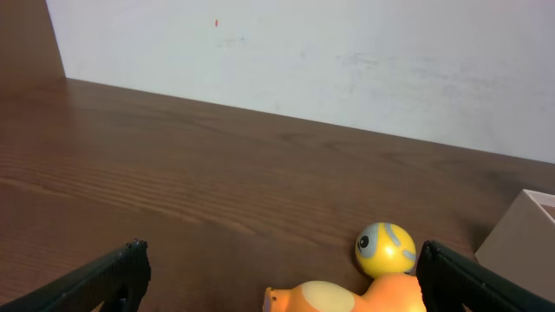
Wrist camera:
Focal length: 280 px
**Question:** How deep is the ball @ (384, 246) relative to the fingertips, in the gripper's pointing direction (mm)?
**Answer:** 130 mm

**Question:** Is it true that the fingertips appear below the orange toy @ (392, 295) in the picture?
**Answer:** no

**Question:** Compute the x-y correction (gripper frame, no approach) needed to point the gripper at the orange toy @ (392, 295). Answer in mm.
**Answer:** right by 87 mm, down by 116 mm

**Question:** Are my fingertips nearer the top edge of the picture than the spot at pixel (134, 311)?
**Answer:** yes

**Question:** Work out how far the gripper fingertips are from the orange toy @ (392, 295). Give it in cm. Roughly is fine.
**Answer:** 16 cm

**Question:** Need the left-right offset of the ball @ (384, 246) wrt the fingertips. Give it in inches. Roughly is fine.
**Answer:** right by 4 in

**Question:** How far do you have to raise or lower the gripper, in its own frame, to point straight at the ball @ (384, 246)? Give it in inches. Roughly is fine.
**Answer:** down by 5 in

